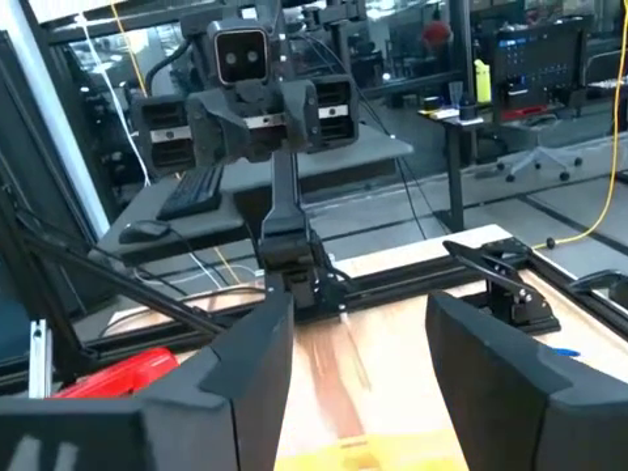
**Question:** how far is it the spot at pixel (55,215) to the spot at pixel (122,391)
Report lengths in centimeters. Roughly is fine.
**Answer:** 274 centimeters.

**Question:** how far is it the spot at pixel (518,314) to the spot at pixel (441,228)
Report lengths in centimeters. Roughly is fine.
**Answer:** 237 centimeters.

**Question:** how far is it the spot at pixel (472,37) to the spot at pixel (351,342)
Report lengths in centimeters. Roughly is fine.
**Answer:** 353 centimeters.

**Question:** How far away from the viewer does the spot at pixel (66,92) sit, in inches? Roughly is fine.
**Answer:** 123 inches.

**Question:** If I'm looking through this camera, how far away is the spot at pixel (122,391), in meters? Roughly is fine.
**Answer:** 0.53 meters.

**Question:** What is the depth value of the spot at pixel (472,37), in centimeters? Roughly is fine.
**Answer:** 338 centimeters.

